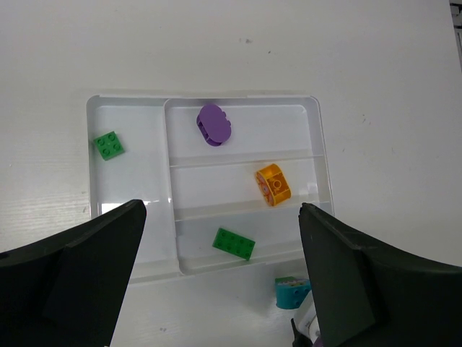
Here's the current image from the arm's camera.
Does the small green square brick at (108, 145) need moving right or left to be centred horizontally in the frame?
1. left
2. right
2. right
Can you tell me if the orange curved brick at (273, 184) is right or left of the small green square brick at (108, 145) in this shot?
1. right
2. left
1. right
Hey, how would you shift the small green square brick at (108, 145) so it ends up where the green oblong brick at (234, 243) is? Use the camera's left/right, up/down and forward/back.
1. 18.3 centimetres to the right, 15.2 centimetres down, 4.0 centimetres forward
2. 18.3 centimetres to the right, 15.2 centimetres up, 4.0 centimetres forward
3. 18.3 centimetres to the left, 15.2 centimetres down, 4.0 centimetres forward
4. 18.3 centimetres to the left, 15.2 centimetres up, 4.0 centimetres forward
1. 18.3 centimetres to the right, 15.2 centimetres down, 4.0 centimetres forward
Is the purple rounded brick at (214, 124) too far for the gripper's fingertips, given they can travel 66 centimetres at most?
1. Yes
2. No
2. No
